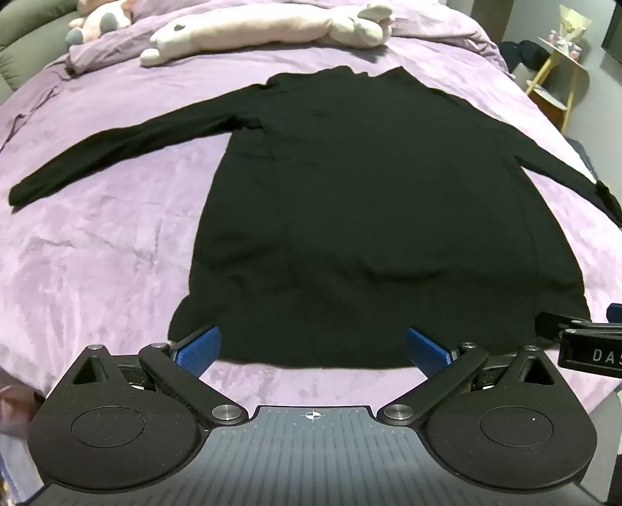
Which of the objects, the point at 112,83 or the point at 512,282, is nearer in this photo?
the point at 512,282

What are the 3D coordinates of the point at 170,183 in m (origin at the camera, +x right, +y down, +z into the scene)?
(-0.169, -0.090, 0.311)

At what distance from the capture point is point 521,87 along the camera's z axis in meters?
1.508

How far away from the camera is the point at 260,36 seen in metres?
0.566

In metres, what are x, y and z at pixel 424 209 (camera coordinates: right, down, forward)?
(0.122, -0.052, 0.295)

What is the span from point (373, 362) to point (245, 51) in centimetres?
74.5

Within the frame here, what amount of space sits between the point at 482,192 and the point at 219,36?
68.5 cm

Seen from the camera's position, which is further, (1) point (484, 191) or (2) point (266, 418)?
(1) point (484, 191)

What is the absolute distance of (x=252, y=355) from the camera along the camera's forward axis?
0.216 metres

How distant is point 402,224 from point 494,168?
211 millimetres

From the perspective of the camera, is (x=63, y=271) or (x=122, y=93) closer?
(x=63, y=271)

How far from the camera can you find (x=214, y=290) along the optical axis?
0.242 m

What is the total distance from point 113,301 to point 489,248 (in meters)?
0.390

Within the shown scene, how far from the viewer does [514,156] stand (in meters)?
0.377

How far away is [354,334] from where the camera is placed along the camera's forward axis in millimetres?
228

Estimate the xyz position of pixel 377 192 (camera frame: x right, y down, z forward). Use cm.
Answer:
(7.2, -7.1, 30.4)

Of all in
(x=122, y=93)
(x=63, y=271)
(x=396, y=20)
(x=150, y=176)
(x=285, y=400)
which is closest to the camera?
(x=285, y=400)

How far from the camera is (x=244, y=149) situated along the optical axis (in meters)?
0.335

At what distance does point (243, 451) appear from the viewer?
49mm

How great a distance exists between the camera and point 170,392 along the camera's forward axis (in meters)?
0.069

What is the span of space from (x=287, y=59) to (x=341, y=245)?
0.534 metres

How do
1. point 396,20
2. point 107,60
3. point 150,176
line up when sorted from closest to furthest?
point 150,176
point 107,60
point 396,20

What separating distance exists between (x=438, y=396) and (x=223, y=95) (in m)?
0.521
